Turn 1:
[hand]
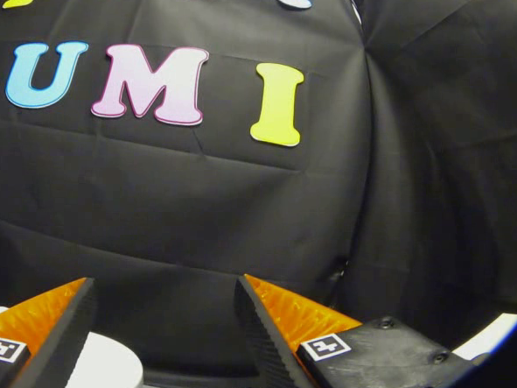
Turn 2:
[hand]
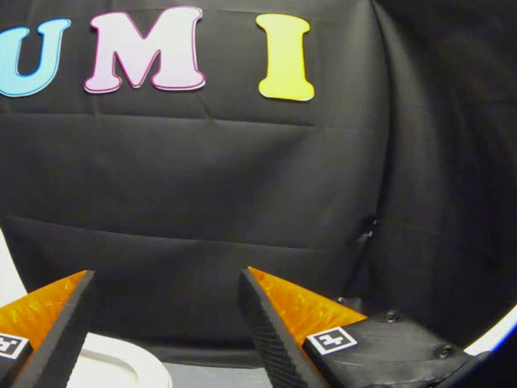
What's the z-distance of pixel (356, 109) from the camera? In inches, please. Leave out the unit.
31.0
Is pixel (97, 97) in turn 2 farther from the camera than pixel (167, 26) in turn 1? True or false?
False
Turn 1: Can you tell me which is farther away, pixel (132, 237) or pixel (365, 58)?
pixel (365, 58)
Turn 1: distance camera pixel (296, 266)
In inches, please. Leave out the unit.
33.4
